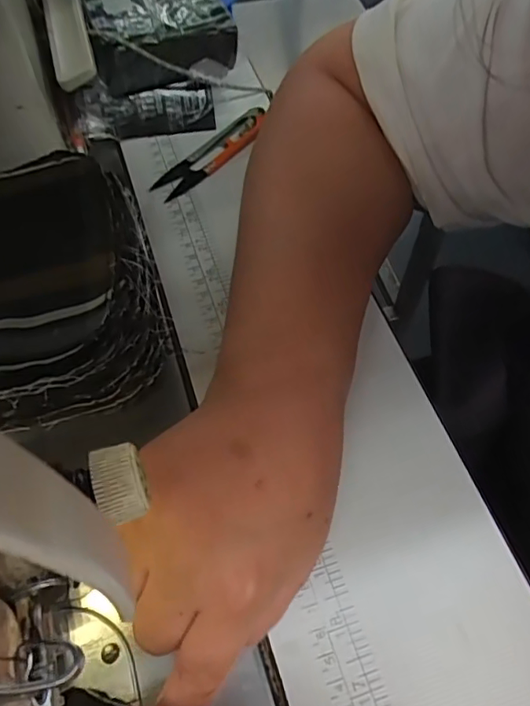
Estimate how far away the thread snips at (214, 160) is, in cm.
38.4
